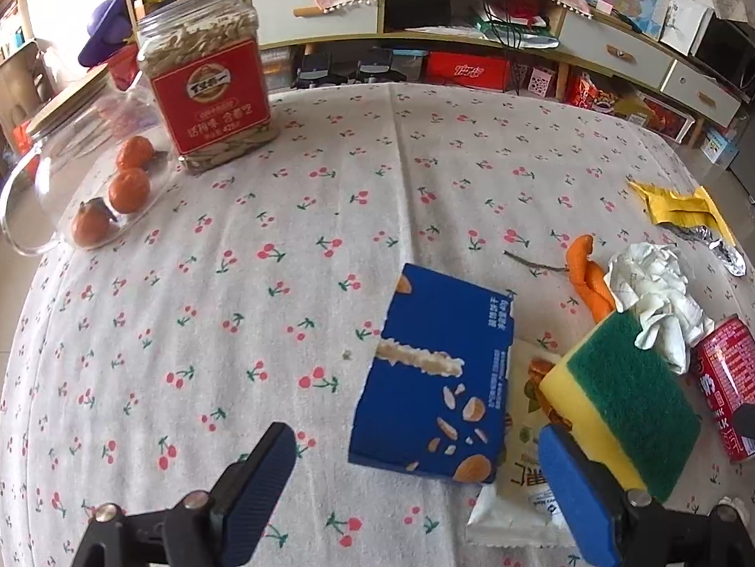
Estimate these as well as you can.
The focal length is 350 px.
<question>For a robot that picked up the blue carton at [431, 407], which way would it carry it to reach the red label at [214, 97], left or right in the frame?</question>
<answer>left</answer>
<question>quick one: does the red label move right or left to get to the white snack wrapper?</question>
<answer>right</answer>
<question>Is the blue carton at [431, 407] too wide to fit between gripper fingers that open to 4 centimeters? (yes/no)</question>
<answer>yes</answer>
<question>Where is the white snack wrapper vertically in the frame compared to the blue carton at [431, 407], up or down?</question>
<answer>down</answer>
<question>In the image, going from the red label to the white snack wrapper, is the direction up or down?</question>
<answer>down</answer>
